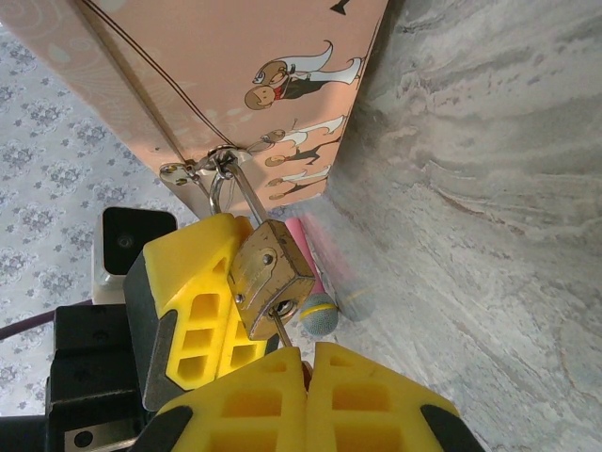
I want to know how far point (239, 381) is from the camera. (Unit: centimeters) Point (239, 381) sits about 7.3 centimeters away.
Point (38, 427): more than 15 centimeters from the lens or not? yes
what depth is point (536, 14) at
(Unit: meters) 0.070 meters or so.
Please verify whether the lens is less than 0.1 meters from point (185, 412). yes
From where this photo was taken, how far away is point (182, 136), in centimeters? Somewhere near 13.1 centimeters.
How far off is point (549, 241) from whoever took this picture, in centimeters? 8.7 centimeters from the camera.
